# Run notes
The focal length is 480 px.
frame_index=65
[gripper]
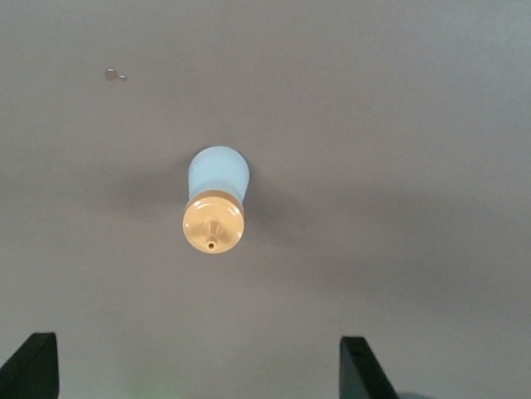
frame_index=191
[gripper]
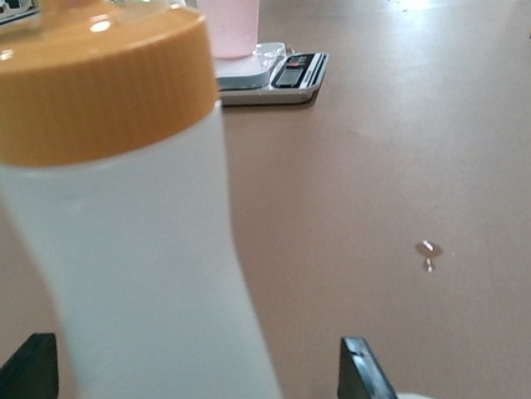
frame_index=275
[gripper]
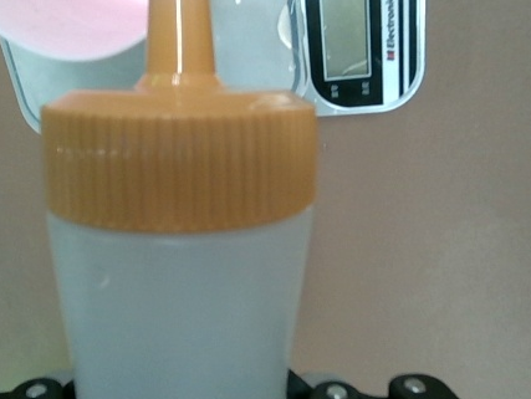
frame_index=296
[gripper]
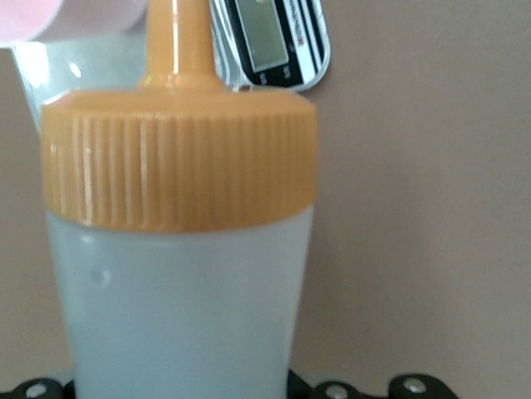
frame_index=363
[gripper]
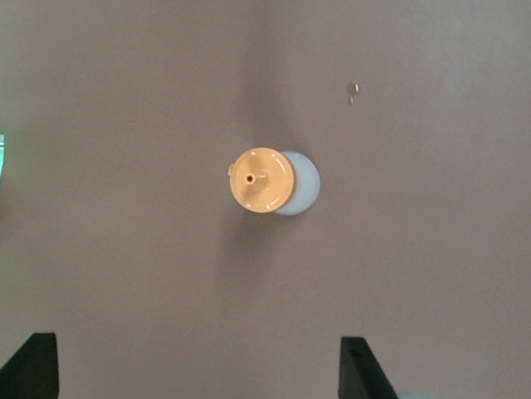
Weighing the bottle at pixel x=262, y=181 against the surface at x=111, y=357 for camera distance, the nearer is the bottle at pixel x=262, y=181.
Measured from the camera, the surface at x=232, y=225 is 558 millimeters away.
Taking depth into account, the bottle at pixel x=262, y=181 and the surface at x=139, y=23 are 330 millimeters apart.
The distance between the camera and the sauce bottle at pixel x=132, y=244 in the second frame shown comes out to 94 millimeters.
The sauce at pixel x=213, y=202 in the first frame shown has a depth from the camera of 409 millimeters.
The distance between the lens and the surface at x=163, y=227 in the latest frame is 573 millimeters.
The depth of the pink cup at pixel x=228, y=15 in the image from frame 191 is 517 millimeters.
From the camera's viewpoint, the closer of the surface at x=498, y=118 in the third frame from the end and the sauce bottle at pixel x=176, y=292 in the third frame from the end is the sauce bottle at pixel x=176, y=292 in the third frame from the end.
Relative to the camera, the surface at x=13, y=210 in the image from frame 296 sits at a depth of 390 millimeters.
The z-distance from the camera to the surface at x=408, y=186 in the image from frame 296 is 289 millimeters.
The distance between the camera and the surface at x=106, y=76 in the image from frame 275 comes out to 227 millimeters.
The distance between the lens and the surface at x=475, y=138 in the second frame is 396 millimeters.
